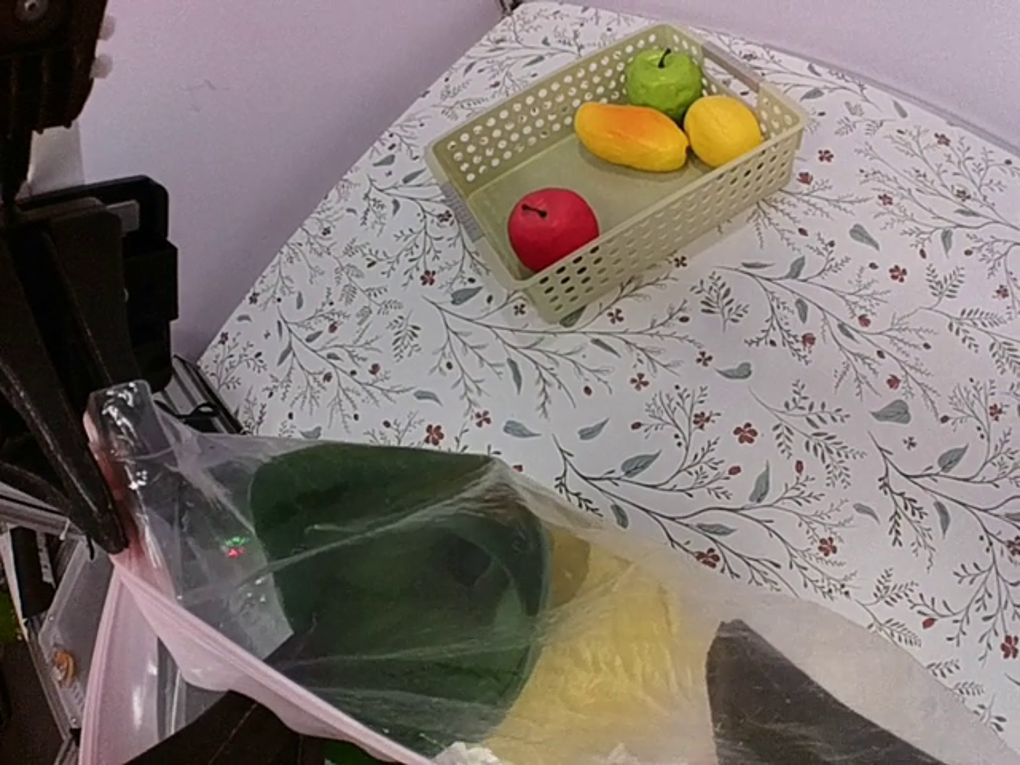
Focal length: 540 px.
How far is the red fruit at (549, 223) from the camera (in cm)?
44.6
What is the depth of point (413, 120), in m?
0.643
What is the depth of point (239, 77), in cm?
51.5
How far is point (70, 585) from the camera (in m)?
0.568
